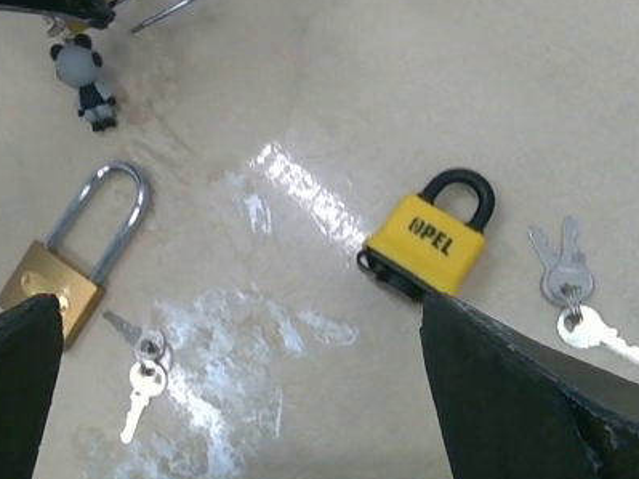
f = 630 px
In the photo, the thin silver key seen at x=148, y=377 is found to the left of the gripper.
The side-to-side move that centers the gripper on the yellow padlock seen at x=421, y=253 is 0.08 metres right.
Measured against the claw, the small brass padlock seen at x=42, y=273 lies left.
